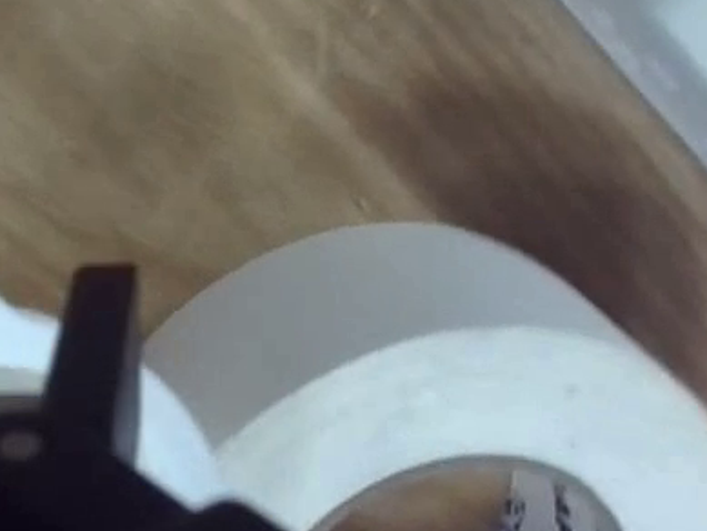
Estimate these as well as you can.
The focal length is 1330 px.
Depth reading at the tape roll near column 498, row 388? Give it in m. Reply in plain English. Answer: Maybe 0.249 metres.
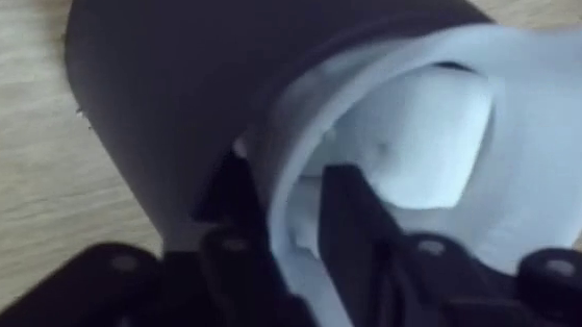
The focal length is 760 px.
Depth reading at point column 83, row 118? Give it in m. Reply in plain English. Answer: Maybe 0.225 metres.
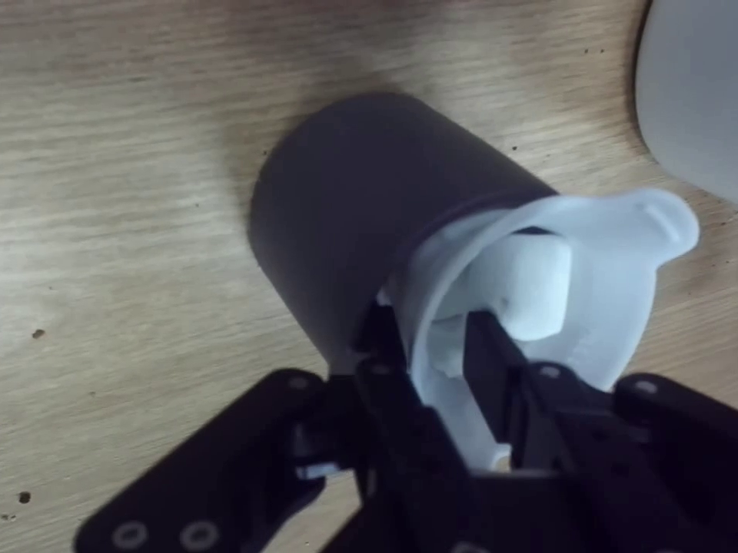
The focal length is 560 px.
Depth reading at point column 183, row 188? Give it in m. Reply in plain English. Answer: Maybe 0.197 metres.
